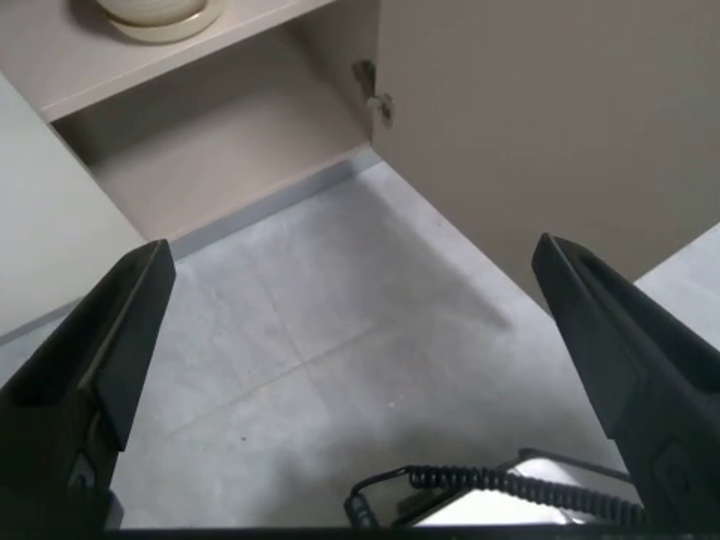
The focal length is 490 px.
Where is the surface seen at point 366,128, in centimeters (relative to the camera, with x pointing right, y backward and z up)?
(1.0, -79.4, 22.9)

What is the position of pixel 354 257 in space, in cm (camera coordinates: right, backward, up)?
(-1.0, -83.5, 2.2)

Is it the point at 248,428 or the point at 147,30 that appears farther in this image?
the point at 248,428

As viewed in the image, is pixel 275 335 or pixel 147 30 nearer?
pixel 147 30

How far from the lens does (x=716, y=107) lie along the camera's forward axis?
397mm

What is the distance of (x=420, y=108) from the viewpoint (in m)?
0.66

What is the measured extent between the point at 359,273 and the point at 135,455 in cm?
44.5

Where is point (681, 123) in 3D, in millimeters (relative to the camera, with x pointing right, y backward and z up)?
(265, -425, 121)

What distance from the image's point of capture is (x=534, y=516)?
464 millimetres

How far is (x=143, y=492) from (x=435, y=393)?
45.4 cm

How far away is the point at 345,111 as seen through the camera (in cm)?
80.5

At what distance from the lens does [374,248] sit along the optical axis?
2.769 feet

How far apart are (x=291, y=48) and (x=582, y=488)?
76.1cm

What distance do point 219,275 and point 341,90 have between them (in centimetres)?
36.8

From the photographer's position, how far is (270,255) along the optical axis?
82.7 cm

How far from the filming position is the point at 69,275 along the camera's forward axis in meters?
0.63

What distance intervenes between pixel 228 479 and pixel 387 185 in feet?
1.78

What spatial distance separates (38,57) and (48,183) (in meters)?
0.12

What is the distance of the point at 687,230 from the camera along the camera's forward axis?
1.571ft

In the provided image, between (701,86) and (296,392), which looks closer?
(701,86)

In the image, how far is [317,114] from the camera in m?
0.80
